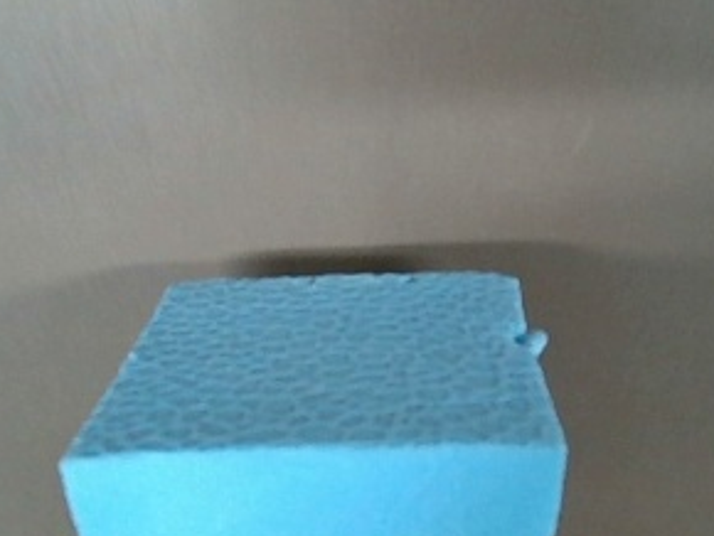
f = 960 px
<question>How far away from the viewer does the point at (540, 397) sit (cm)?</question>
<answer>12.6 centimetres</answer>
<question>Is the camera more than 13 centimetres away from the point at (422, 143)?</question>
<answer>yes</answer>
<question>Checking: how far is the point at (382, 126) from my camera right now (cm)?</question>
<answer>17.9 centimetres</answer>
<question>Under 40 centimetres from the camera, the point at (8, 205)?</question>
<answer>yes</answer>
